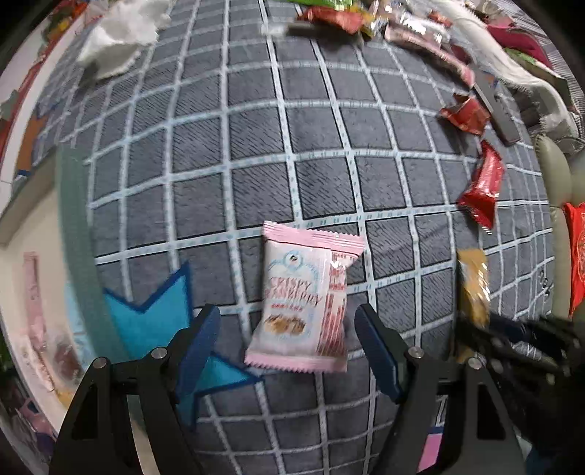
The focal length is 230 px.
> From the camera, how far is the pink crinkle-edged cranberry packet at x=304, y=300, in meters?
It's roughly 0.111 meters from the lens.
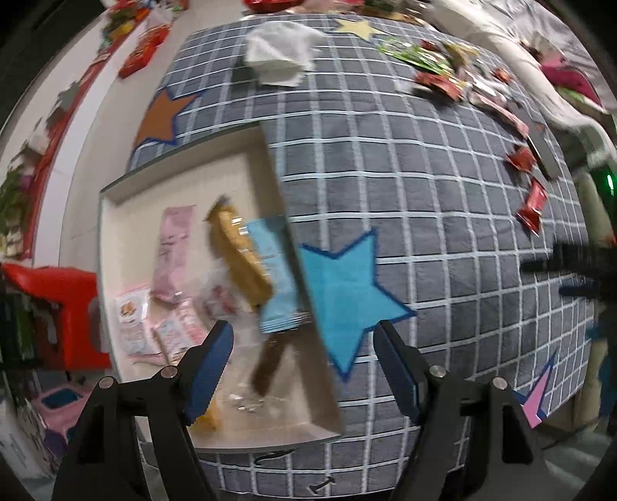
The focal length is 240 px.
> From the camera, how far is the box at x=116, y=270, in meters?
It's roughly 0.204 meters from the lens.
